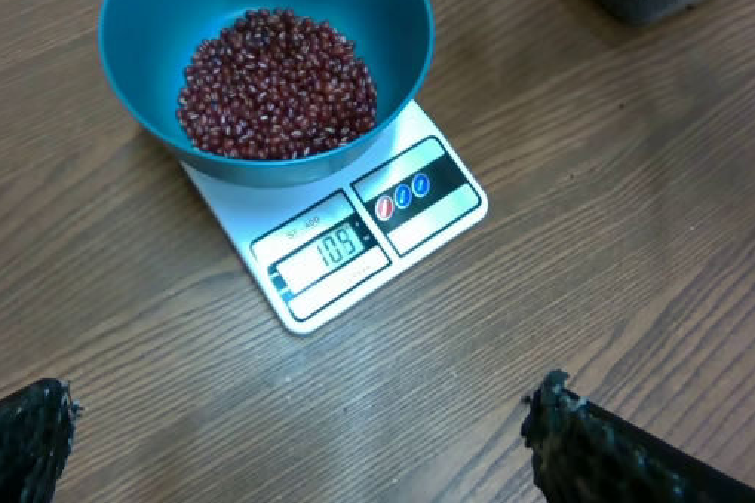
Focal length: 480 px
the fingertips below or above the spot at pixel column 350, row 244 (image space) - Below
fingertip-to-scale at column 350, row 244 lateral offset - Right: 3 centimetres
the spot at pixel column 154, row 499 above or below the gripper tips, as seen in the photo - Below
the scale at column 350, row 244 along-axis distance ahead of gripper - 19 centimetres
